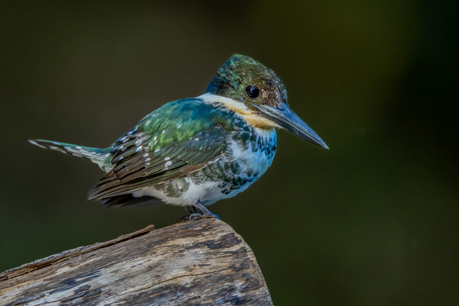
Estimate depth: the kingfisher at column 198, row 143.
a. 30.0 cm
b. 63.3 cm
a
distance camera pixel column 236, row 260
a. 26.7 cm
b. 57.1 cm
a
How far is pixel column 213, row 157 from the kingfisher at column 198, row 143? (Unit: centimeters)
1.1 cm.
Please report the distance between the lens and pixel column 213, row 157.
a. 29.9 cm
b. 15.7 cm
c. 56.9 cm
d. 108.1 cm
a
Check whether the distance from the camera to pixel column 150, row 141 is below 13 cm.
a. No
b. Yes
a
